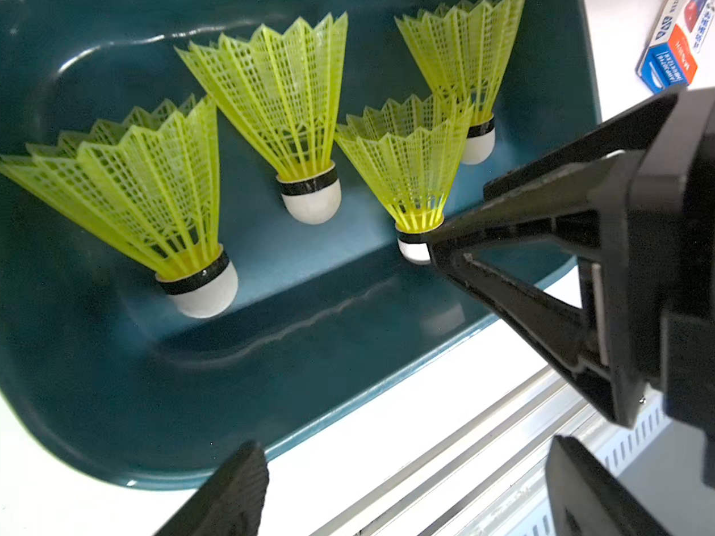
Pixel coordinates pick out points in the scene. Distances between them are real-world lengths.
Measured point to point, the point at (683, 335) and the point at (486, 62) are 5.7 in apart.
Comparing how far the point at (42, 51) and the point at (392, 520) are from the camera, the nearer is the point at (42, 51).
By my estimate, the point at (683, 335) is 2.6 in from the camera.
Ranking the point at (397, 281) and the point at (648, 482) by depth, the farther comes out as the point at (648, 482).
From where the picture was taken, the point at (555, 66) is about 7.1 in away.
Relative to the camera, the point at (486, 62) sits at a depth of 6.6 in.
